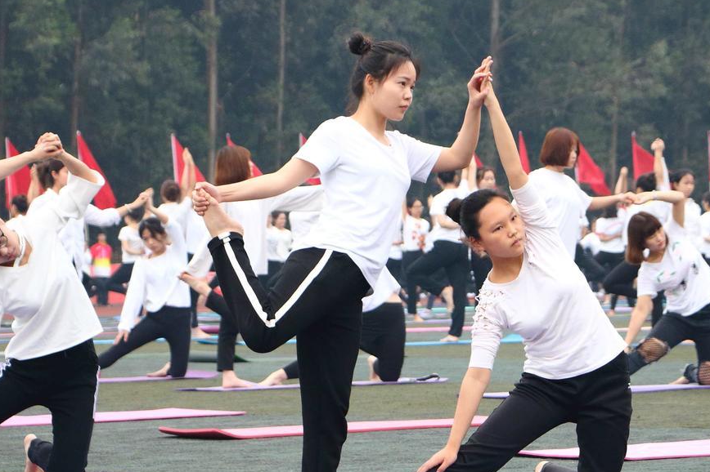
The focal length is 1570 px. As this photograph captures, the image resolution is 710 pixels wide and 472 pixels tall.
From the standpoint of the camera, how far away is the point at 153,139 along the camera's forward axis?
46.8m

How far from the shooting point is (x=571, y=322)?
574cm

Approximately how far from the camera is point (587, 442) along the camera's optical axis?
574cm

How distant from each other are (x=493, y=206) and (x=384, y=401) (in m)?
5.33

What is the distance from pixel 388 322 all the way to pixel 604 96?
141 feet

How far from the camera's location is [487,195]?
5641mm

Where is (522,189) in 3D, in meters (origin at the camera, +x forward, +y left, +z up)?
(5.71, -0.61, 0.17)

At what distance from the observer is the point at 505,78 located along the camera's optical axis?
54612mm

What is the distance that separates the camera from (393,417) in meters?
9.66

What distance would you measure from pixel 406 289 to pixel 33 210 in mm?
18751

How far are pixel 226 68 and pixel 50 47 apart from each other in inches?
403

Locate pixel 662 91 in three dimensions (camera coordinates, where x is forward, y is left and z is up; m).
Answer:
(53.55, -10.55, 4.94)

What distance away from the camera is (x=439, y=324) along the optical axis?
70.8 feet

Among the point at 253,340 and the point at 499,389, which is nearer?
the point at 253,340

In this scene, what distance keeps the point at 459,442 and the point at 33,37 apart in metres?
38.2

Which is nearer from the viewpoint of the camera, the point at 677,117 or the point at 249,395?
the point at 249,395

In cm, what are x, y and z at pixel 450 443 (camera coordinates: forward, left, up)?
(550, -34, -73)

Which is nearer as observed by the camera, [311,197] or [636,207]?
[311,197]

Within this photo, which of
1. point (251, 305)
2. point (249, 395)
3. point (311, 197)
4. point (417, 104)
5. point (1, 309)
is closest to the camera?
point (251, 305)

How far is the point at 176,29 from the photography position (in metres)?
47.3

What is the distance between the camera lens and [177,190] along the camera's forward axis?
16791mm

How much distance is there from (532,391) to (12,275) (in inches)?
93.2

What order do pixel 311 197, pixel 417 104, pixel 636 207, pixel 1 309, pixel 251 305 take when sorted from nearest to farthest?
1. pixel 251 305
2. pixel 1 309
3. pixel 311 197
4. pixel 636 207
5. pixel 417 104
